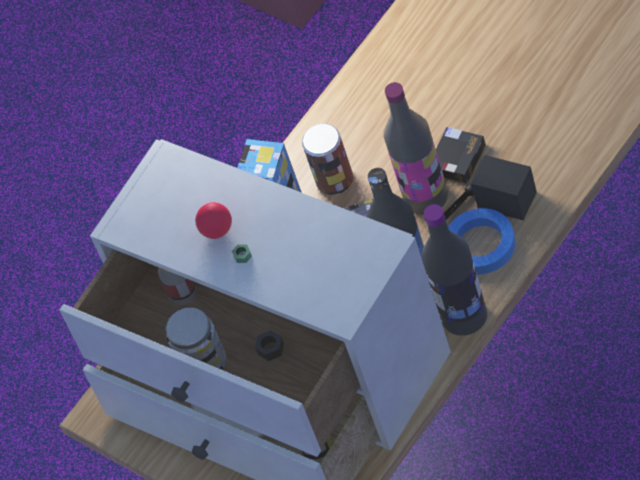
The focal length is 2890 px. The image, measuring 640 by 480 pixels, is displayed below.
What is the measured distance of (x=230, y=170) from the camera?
451.8 cm

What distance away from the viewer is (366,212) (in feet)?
15.737

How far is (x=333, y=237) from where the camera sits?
4408 millimetres

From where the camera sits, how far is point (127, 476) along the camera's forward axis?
5.452m

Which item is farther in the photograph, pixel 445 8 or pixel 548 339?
pixel 548 339

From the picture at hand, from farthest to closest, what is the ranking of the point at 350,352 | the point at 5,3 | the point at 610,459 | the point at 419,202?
the point at 5,3 → the point at 610,459 → the point at 419,202 → the point at 350,352

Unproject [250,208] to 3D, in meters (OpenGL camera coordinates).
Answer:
(-0.108, 0.049, -4.470)

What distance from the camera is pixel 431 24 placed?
16.499 feet

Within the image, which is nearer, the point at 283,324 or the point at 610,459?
the point at 283,324

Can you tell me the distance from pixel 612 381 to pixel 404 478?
0.426m

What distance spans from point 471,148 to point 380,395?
56.2 cm

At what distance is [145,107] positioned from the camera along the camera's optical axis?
5.936 metres

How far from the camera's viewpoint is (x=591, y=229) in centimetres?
555.1

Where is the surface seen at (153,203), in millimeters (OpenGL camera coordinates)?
(-260, 57, -4513)

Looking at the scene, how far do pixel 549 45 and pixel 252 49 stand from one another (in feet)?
3.758

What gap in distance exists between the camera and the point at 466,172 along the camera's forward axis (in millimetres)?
4809

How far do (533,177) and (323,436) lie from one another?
0.646 metres

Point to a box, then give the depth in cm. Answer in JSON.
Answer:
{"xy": [459, 153], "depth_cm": 483.1}
